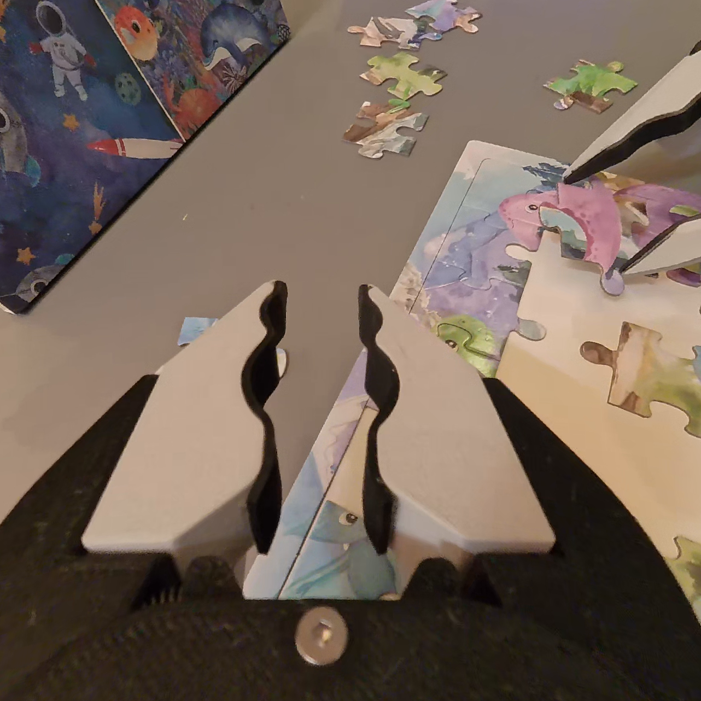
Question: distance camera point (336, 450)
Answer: About 0.19 m.

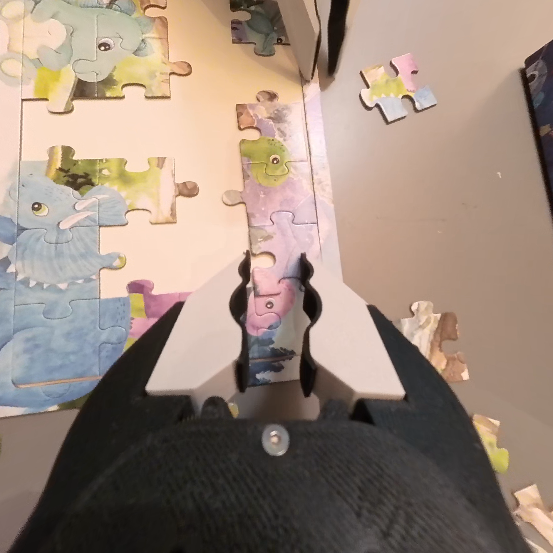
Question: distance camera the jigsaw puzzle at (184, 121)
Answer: About 0.16 m.

